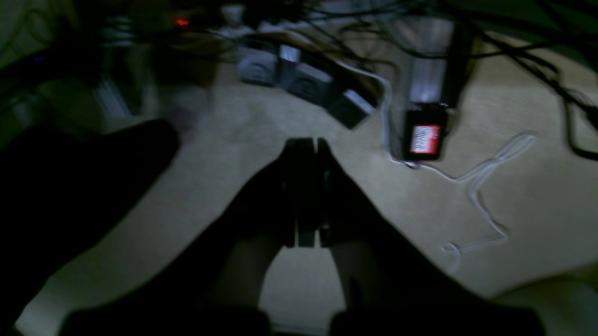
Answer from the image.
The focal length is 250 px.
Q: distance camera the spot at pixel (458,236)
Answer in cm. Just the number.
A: 46.6
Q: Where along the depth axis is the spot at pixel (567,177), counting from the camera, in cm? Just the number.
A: 38.1
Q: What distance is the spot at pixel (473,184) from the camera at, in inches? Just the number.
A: 16.3
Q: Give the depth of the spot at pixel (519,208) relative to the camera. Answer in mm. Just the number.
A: 419
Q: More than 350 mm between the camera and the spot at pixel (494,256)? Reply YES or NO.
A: YES
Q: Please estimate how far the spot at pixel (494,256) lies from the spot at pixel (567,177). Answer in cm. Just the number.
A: 18.3
